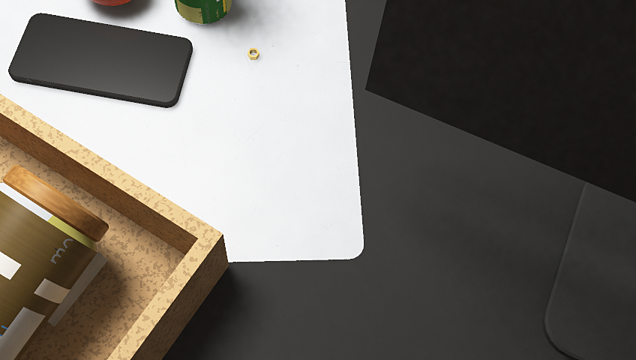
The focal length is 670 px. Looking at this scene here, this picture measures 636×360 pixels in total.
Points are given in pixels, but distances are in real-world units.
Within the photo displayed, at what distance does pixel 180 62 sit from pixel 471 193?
281mm

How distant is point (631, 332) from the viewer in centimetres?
52.4

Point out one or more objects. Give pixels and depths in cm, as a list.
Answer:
- jar (38, 255): 42.4 cm
- phone (102, 60): 59.7 cm

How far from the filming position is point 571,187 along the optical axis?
58.5cm

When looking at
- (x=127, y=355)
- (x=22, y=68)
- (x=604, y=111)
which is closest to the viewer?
(x=604, y=111)

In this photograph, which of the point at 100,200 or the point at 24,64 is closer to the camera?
the point at 100,200

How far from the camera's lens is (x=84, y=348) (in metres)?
0.499

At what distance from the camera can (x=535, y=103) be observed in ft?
1.343

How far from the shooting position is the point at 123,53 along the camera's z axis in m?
0.601

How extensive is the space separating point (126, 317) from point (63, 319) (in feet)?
0.153

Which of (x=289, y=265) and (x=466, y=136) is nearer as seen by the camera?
(x=289, y=265)

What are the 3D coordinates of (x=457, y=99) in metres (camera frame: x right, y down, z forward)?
(0.091, -0.053, 0.439)

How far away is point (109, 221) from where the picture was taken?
54.1cm

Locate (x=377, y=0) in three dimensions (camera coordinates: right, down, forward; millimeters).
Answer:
(58, -175, 656)

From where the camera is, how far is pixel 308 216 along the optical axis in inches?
21.94

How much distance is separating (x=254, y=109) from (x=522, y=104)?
25.7cm

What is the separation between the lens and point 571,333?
521 millimetres

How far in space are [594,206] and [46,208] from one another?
1.410 feet
